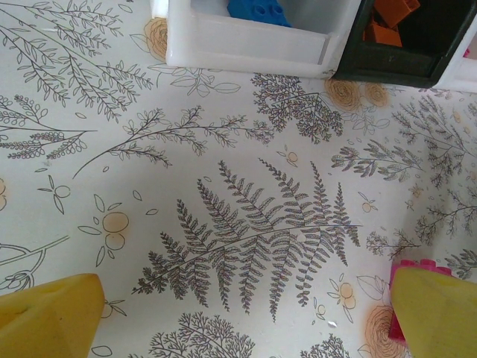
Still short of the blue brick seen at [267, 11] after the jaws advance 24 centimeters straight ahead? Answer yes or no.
No.
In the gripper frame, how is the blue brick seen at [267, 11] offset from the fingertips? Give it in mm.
17 to the right, 90 up and 174 forward
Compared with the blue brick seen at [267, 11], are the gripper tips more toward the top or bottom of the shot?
Bottom.
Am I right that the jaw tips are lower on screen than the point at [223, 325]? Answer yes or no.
No.
